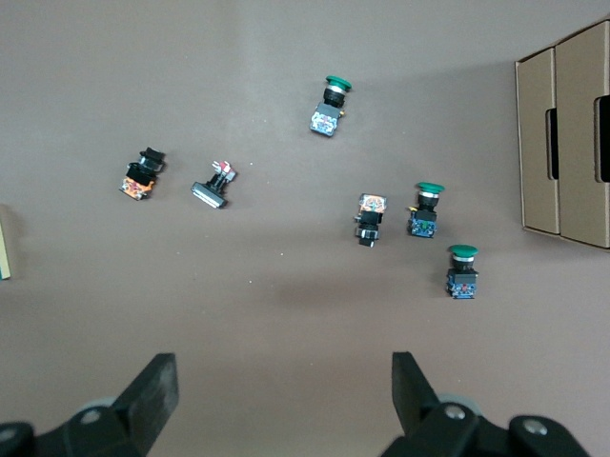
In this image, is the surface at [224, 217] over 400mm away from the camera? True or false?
True
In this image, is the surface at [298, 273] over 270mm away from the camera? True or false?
True
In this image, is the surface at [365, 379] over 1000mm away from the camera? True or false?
False
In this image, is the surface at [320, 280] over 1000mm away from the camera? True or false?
False
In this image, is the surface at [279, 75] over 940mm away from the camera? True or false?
False
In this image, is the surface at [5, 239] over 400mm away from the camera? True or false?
True
